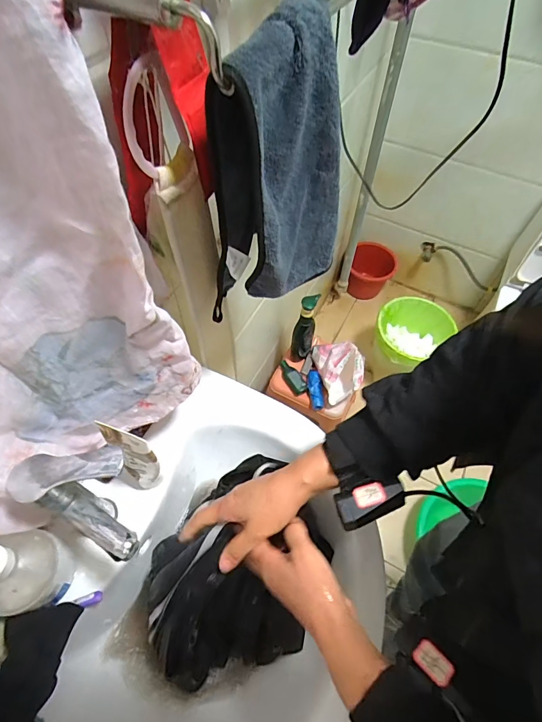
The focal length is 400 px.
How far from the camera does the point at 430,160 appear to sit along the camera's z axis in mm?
1409

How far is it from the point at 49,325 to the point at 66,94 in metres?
0.191

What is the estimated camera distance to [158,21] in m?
0.252

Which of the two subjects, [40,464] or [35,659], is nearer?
[40,464]

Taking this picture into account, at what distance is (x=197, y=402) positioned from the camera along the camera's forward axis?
617 mm

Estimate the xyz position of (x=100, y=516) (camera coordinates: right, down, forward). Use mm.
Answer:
(-177, 160, 411)

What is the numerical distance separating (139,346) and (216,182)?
0.570 feet

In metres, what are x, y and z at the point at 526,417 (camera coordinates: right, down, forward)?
(0.190, 0.042, 0.300)

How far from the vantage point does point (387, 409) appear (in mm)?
391

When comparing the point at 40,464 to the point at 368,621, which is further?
the point at 368,621

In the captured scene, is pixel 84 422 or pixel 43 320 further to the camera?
pixel 84 422

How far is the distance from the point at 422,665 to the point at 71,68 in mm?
475

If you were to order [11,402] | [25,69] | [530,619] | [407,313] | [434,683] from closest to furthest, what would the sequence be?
[25,69]
[530,619]
[434,683]
[11,402]
[407,313]

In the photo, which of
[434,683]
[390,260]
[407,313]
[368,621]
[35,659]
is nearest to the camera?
[434,683]

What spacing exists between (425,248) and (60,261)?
147.3 cm

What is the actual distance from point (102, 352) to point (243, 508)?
21.7 centimetres

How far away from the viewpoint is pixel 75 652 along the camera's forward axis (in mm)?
511

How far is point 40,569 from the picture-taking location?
41.5 cm

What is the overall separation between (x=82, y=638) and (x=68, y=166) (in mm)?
569

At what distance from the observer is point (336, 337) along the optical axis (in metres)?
1.681

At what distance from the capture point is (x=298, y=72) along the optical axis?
32.5 cm

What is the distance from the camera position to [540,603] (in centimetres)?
22.0

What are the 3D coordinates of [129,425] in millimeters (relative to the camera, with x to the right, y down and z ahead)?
(-179, 81, 500)
